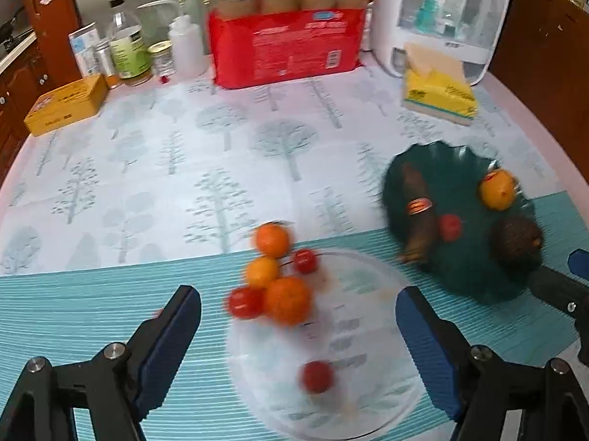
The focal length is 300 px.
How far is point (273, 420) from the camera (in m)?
0.22
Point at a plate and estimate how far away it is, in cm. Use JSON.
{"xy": [352, 332], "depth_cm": 26.9}
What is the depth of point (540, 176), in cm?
40.2
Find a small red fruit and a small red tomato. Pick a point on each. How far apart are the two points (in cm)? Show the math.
Small red fruit: at (316, 373), depth ≈ 22.6 cm
Small red tomato: at (246, 300), depth ≈ 26.2 cm
Gap across the image ≈ 8.3 cm
Depth gap = 26.2 - 22.6 = 3.6 cm
Total distance = √(gap across the image² + depth gap²) = √(8.3² + 3.6²) = 9.0 cm
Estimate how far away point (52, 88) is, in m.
0.55
